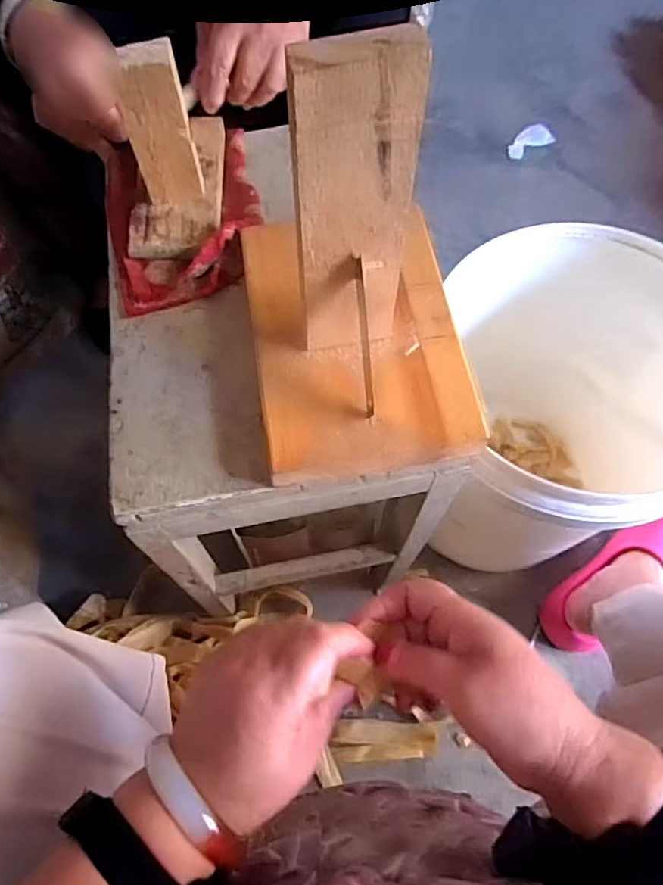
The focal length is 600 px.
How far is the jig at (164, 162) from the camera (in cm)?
45.3
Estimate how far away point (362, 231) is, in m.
0.266
